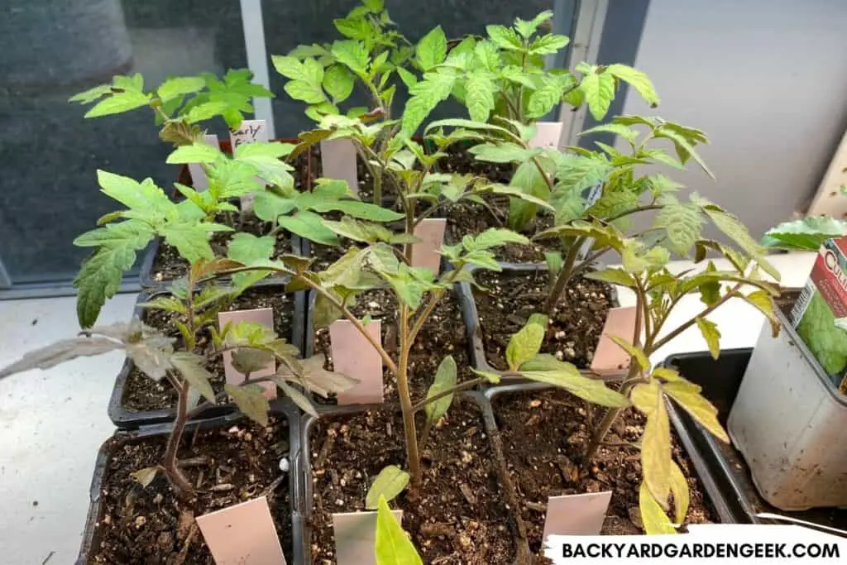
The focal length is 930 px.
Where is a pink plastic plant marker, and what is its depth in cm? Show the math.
Position in the image: (254, 318)
Edge pixels: (243, 310), (265, 395)
Apparent size = √((265 − 243)² + (395 − 310)²) = 88 px
True size ≈ 4.7 cm
Distance = focal length × true size / apparent size = 930 × 4.7 / 88 = 49.7 cm
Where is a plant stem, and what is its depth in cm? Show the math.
Position in the image: (408, 407)
Edge pixels: (400, 307), (414, 496)
Apparent size = √((414 − 400)² + (496 − 307)²) = 190 px
True size ≈ 9.1 cm
Distance = focal length × true size / apparent size = 930 × 9.1 / 190 = 44.5 cm
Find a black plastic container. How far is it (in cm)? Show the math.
Position in the image: (212, 412)
Edge pixels: (108, 415), (305, 304)
Apparent size = √((305 − 108)² + (415 − 304)²) = 226 px
True size ≈ 12.2 cm
Distance = focal length × true size / apparent size = 930 × 12.2 / 226 = 50.2 cm
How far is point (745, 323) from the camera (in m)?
0.65
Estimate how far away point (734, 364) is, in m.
0.57
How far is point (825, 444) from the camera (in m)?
0.49
